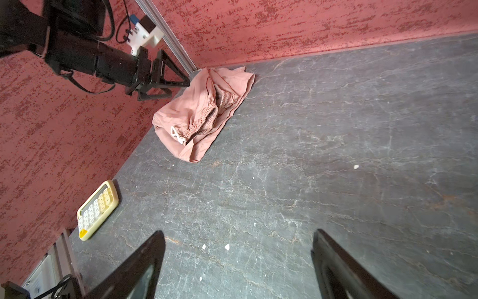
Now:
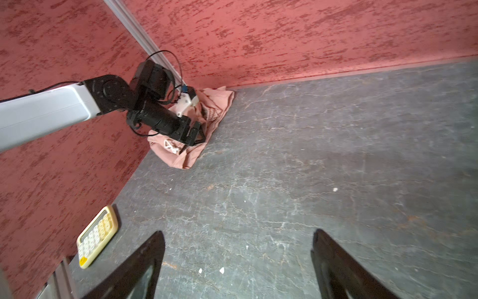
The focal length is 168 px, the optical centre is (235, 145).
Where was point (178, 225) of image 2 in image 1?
[181, 201]
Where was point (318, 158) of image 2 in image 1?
[337, 134]
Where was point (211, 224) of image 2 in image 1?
[216, 201]
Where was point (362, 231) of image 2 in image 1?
[388, 210]
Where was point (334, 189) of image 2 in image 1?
[355, 166]
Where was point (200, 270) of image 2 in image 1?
[204, 246]
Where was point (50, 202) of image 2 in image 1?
[49, 173]
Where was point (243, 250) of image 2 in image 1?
[251, 228]
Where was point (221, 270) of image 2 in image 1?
[226, 247]
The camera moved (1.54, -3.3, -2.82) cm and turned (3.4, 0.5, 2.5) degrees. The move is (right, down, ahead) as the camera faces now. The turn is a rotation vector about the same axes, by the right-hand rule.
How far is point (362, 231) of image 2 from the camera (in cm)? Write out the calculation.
In image 1: (388, 210)
Lens distortion: small, but non-square pixels can throw off triangulation
Estimated depth ≈ 24.3 cm
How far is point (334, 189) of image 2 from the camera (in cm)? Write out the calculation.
In image 1: (355, 166)
Lens distortion: small
With the camera's turn undone = (355, 166) rotated by (-3.4, -0.5, -2.5) degrees = (355, 171)
Parallax in x = 355 - 334 = 21 px
Pixels from centre = 355 - 235 = 120 px
Depth = (focal length · move right - pixels from centre · move ahead) / parallax = (168 · 1.54 - 120 · (-2.82)) / 21 = (258.72 - (-338.4)) / 21 = 597.12 / 21 = 28.4 cm
